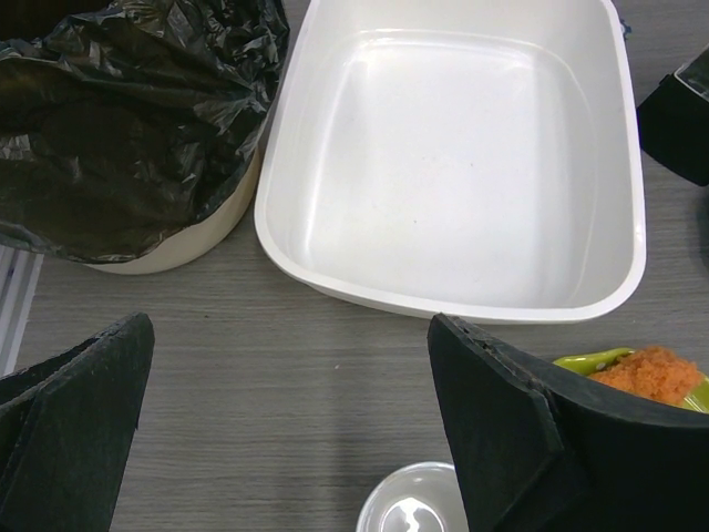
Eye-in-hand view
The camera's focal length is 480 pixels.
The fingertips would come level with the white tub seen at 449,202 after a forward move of two hundred forty-three millimetres.
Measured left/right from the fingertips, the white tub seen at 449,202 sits one hundred thirty-three millimetres to the right.
